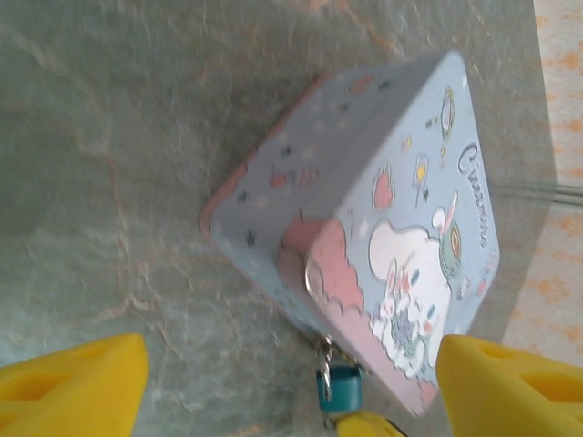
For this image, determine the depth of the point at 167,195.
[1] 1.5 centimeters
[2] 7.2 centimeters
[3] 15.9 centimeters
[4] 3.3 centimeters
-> [3]
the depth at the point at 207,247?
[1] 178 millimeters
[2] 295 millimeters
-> [1]
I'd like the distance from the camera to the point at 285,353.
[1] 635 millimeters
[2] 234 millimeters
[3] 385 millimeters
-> [2]
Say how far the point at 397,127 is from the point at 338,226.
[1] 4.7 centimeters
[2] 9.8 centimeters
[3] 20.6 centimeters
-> [1]
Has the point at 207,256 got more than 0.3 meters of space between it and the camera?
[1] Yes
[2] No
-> [2]
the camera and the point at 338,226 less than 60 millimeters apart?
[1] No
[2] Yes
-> [1]
